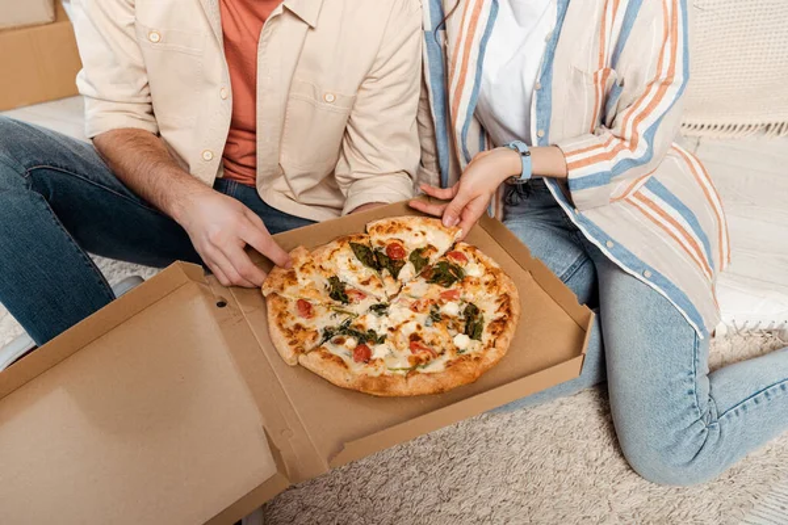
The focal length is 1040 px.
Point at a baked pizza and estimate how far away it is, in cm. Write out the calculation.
Pixel: (394, 309)
Endpoints: (268, 309), (518, 311)
Size in the image = √((518 - 268)² + (311 - 309)²) = 250 px
Physical size ≈ 29.5 cm
Distance from the camera = focal length × physical size / size in the image = 1040 × 29.5 / 250 = 122.7 cm
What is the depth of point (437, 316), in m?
1.25
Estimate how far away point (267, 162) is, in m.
1.42
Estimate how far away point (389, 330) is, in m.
1.22
